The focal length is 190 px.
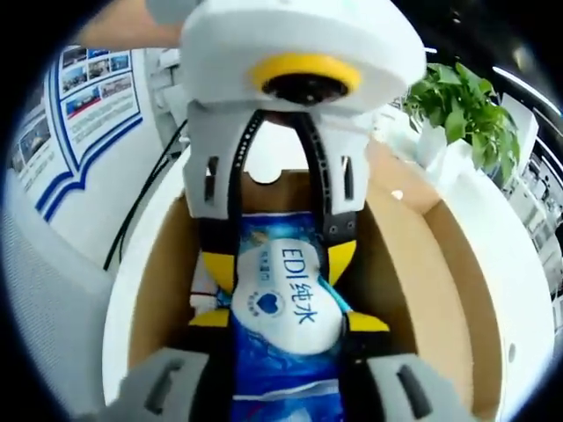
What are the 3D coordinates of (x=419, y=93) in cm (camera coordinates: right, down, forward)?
(28.4, -29.3, 25.3)

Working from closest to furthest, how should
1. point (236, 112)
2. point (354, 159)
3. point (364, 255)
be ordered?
point (236, 112) → point (354, 159) → point (364, 255)

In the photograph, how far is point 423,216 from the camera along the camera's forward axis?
0.671 ft

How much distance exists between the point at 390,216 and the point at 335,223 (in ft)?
0.192

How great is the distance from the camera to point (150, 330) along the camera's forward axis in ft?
0.271

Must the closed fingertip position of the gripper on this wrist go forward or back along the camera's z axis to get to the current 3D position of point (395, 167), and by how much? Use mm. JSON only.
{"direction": "forward", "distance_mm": 26}

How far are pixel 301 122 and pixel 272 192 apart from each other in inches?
3.21

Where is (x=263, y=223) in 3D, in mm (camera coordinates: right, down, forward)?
(-23, -2, 158)

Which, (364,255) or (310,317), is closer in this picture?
(310,317)

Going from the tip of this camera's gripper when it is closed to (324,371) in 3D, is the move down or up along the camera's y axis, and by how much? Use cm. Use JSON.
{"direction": "down", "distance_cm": 2.0}

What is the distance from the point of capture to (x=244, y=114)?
7.2 cm

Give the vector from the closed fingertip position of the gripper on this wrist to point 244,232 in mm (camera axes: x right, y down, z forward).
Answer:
(-48, -50, 22)

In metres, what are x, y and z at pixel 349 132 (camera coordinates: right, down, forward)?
(0.031, -0.049, 0.084)

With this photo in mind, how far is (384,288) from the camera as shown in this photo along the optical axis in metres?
0.096

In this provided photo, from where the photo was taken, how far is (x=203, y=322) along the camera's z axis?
0.263 ft

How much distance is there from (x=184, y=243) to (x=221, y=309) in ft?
0.239

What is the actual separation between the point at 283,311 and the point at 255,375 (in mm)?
41

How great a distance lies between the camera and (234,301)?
0.104 metres

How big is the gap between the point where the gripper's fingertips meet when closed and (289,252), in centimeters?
3.8

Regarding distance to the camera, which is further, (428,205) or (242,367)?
(428,205)

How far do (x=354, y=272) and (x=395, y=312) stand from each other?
0.047m

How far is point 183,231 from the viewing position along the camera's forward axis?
13.8 cm

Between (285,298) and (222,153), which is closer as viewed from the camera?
(222,153)

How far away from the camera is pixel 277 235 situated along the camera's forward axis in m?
0.149

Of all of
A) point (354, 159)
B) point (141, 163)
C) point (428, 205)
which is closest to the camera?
point (354, 159)

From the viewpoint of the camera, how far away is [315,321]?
92 mm

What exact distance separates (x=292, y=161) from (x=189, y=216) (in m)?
0.244
